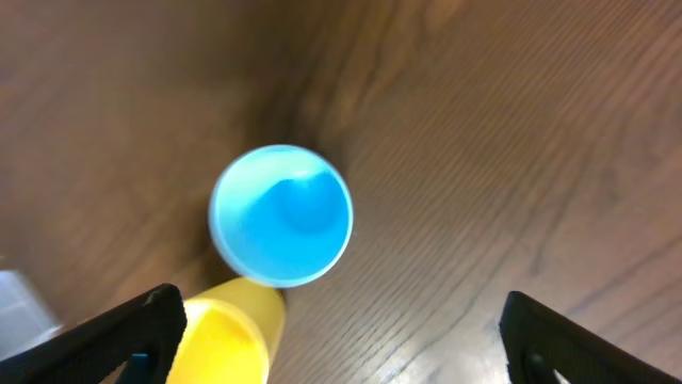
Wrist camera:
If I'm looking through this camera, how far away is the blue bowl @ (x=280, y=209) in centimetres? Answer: 26.4 cm
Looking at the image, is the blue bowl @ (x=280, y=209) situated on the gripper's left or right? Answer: left
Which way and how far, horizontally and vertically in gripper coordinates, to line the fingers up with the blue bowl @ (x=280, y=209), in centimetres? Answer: left by 4.5 cm, down by 5.2 cm
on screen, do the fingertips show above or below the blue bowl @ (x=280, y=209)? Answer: below
